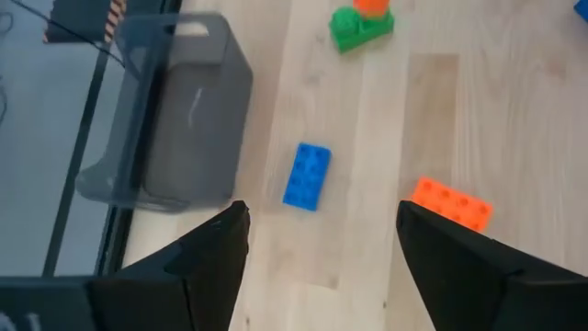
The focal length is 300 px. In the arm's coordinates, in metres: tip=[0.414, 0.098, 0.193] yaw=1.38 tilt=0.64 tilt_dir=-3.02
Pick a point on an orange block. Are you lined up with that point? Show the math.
Orange block: at (460, 207)
Spot straight below the gripper: (352, 236)
Error right in the picture ≈ 0.094 m
Error up in the picture ≈ 0.022 m
Picture right, in the arm's axes = (cos(yaw), sin(yaw)) = (cos(1.38), sin(1.38)) = (0.190, 0.982)
Picture up, in the arm's axes = (-sin(yaw), cos(yaw)) = (-0.982, 0.190)
Move = error right · picture right + error up · picture up = 0.094 · (0.190, 0.982) + 0.022 · (-0.982, 0.190) = (-0.004, 0.096) m
Target = tip + move = (0.414, 0.098) + (-0.004, 0.096) = (0.410, 0.194) m
Length of the move = √((-0.004)² + 0.096²) = 0.096 m
Lined up (within 0.02 m)? 0.096 ≥ 0.02, so no
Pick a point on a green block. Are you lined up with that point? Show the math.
Green block: at (354, 30)
Spot straight below the gripper: (352, 236)
Error right in the picture ≈ 0.014 m
Error up in the picture ≈ 0.204 m
Picture right, in the arm's axes = (cos(yaw), sin(yaw)) = (cos(1.38), sin(1.38)) = (0.190, 0.982)
Picture up, in the arm's axes = (-sin(yaw), cos(yaw)) = (-0.982, 0.190)
Move = error right · picture right + error up · picture up = 0.014 · (0.190, 0.982) + 0.204 · (-0.982, 0.190) = (-0.198, 0.053) m
Target = tip + move = (0.414, 0.098) + (-0.198, 0.053) = (0.216, 0.151) m
Length of the move = √((-0.198)² + 0.053²) = 0.205 m
Lined up (within 0.02 m)? 0.205 ≥ 0.02, so no
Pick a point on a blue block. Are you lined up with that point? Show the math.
Blue block: at (313, 155)
Spot straight below the gripper: (352, 236)
Error right in the picture ≈ -0.033 m
Error up in the picture ≈ 0.077 m
Picture right, in the arm's axes = (cos(yaw), sin(yaw)) = (cos(1.38), sin(1.38)) = (0.190, 0.982)
Picture up, in the arm's axes = (-sin(yaw), cos(yaw)) = (-0.982, 0.190)
Move = error right · picture right + error up · picture up = -0.033 · (0.190, 0.982) + 0.077 · (-0.982, 0.190) = (-0.082, -0.018) m
Target = tip + move = (0.414, 0.098) + (-0.082, -0.018) = (0.332, 0.080) m
Length of the move = √((-0.082)² + (-0.018)²) = 0.084 m
Lined up (within 0.02 m)? 0.084 ≥ 0.02, so no
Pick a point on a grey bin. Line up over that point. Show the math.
Grey bin: at (163, 170)
Spot straight below the gripper: (352, 236)
Error right in the picture ≈ -0.217 m
Error up in the picture ≈ 0.077 m
Picture right, in the arm's axes = (cos(yaw), sin(yaw)) = (cos(1.38), sin(1.38)) = (0.190, 0.982)
Picture up, in the arm's axes = (-sin(yaw), cos(yaw)) = (-0.982, 0.190)
Move = error right · picture right + error up · picture up = -0.217 · (0.190, 0.982) + 0.077 · (-0.982, 0.190) = (-0.117, -0.198) m
Target = tip + move = (0.414, 0.098) + (-0.117, -0.198) = (0.297, -0.100) m
Length of the move = √((-0.117)² + (-0.198)²) = 0.230 m
Lined up already (within 0.02 m)? 0.230 ≥ 0.02, so no
